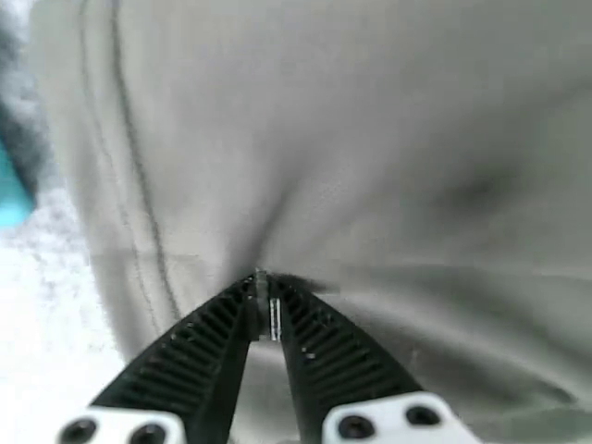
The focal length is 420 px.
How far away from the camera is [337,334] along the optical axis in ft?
0.40

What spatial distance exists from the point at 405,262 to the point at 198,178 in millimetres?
76

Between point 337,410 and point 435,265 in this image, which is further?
point 435,265

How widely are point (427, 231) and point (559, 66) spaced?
0.198 ft

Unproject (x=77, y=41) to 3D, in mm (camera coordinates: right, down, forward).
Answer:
(-51, -43, 103)

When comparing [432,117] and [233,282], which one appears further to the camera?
[233,282]

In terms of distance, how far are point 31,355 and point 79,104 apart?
9.4cm

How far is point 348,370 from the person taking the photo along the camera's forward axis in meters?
0.11

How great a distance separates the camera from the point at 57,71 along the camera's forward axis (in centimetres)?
10.7

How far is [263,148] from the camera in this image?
13.3 cm

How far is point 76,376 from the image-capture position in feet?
0.51

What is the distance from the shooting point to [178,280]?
0.506ft

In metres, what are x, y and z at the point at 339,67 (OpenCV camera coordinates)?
(0.016, -0.043, 0.121)

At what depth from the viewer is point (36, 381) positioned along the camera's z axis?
0.16m

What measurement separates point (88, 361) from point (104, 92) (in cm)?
9.6

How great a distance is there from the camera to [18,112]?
111mm

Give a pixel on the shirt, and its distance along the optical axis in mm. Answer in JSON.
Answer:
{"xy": [371, 138], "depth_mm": 130}

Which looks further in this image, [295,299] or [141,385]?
[295,299]
